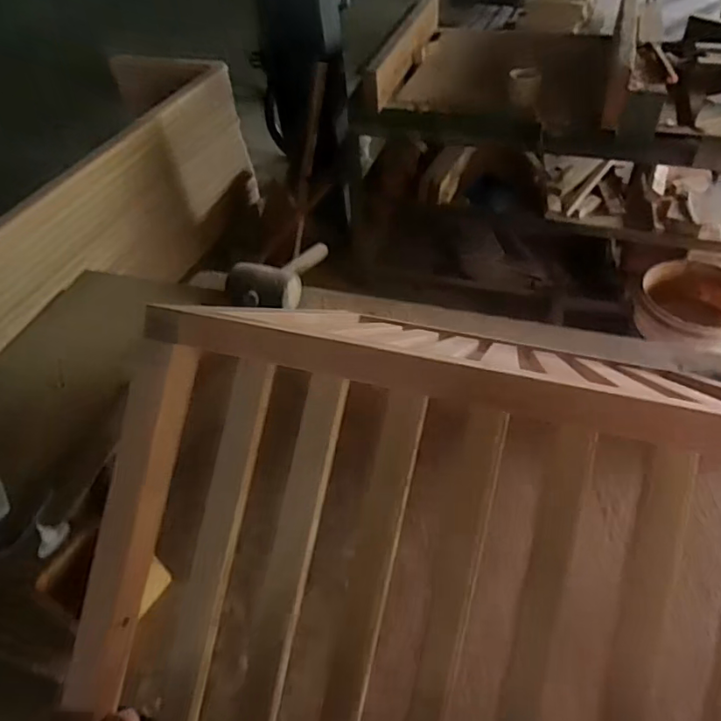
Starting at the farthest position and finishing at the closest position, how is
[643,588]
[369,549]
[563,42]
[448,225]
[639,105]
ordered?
[448,225]
[563,42]
[639,105]
[369,549]
[643,588]

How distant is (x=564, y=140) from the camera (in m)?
1.500

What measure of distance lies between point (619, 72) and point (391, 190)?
77.5 centimetres

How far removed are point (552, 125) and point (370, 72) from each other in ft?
1.700

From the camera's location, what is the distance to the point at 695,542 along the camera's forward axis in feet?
1.263

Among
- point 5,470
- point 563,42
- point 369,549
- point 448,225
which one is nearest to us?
point 369,549

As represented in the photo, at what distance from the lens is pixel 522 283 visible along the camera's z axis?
2146 millimetres

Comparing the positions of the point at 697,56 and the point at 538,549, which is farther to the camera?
the point at 697,56

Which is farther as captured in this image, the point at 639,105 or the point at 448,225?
the point at 448,225

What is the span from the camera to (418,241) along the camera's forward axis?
198.0 centimetres

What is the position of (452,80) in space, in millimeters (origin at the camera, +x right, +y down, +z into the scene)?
(256, -778, 1538)

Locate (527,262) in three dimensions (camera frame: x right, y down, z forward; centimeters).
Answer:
(64.2, -37.9, 213.4)

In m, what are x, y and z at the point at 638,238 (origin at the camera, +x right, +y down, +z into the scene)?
(0.836, -0.367, 1.668)

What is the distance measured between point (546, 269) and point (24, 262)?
173.2cm

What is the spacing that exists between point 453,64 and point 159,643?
5.089 ft

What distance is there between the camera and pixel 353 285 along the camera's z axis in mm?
2065

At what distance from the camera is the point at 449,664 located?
418mm

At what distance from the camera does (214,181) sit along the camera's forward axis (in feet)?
6.668

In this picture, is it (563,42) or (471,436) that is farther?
(563,42)

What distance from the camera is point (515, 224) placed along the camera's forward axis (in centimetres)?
209.6

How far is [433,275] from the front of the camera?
80.08 inches

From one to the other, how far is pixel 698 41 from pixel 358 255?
1192 mm

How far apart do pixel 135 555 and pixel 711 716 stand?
0.448 metres
